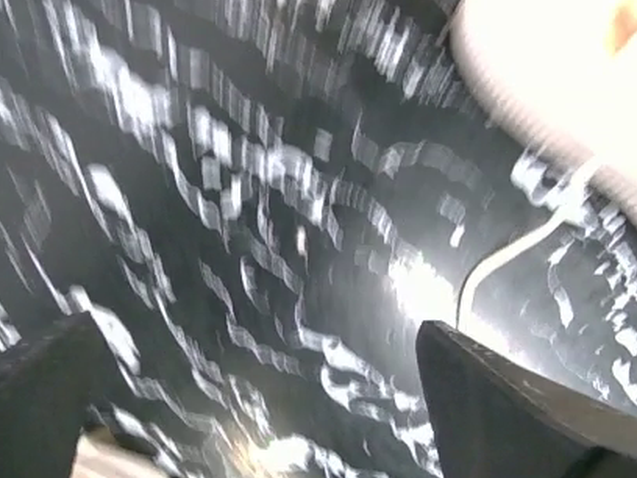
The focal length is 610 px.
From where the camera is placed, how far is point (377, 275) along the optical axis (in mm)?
356

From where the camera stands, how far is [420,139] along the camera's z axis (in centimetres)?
36.7

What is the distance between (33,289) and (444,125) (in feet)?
0.866

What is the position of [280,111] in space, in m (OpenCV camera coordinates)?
(-0.024, -0.077, 0.369)

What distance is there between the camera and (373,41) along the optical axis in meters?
0.376

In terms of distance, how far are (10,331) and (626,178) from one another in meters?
0.360

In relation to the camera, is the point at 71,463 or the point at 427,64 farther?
the point at 427,64

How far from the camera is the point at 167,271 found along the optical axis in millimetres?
354

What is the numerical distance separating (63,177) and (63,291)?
0.229 feet

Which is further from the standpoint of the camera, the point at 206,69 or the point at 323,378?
the point at 206,69

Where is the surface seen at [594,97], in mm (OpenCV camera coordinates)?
(138, -71, 318)

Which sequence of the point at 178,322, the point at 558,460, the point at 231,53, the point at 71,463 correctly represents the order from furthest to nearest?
1. the point at 231,53
2. the point at 178,322
3. the point at 71,463
4. the point at 558,460

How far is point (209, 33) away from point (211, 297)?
0.163m

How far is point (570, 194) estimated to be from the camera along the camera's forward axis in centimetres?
36.4

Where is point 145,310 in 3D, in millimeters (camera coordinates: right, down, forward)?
(-102, 42, 351)

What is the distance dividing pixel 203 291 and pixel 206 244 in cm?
2.8

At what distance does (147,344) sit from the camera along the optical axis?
348mm

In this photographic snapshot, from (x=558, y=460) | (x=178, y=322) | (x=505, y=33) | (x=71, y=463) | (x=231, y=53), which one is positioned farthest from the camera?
(x=231, y=53)

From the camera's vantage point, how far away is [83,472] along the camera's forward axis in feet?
0.966

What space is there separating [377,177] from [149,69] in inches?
6.11

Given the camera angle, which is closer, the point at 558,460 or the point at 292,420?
the point at 558,460

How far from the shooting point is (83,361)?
5.16 inches

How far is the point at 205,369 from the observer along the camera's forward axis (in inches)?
13.65
